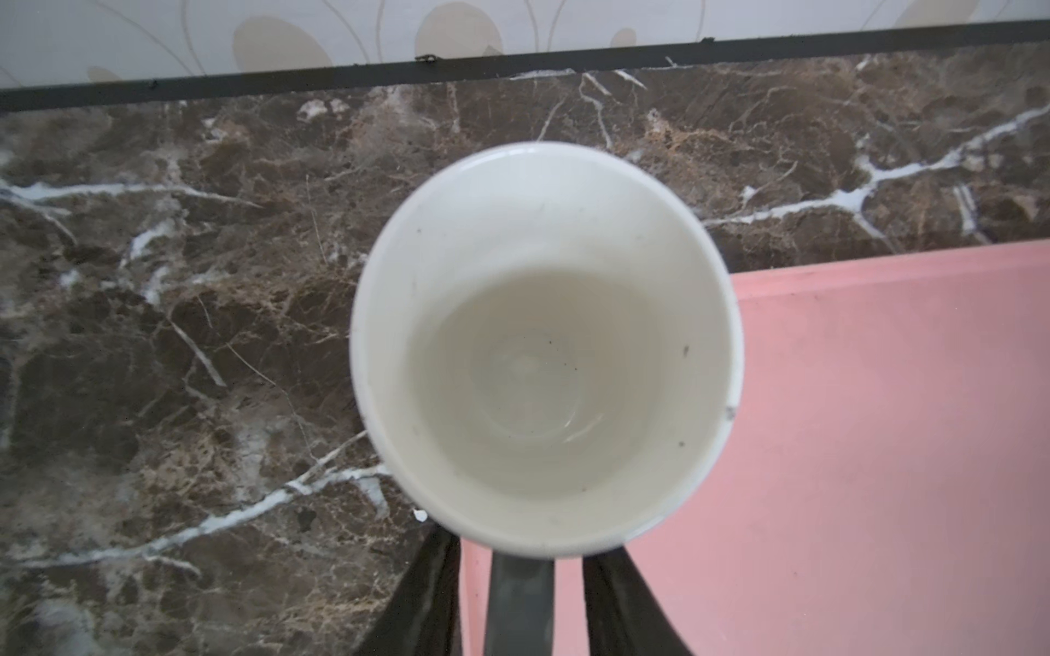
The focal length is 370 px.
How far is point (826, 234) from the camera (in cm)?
19.9
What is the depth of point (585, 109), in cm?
21.5
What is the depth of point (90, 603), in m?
0.152
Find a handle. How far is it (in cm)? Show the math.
Pixel: (520, 602)
Endpoints: (488, 604), (554, 608)
Size in the image = √((554 − 488)² + (608 − 604)²) = 66 px
Real size ≈ 1.4 cm
Depth = focal length × real size / size in the image = 370 × 1.4 / 66 = 7.8 cm
